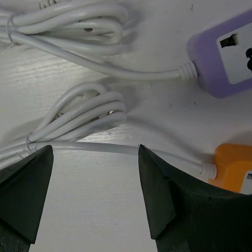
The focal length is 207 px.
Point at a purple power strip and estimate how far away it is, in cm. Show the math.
Location: (226, 57)
Endpoints: (224, 22), (248, 88)
Size in pixels = sqrt((248 - 224)^2 + (88 - 22)^2) = 70 px
True size: about 4.8 cm
Depth = focal length * true size / size in pixels = 207 * 4.8 / 70 = 14.2 cm
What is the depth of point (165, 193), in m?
0.082
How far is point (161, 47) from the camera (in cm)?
17.4
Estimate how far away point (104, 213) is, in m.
0.247
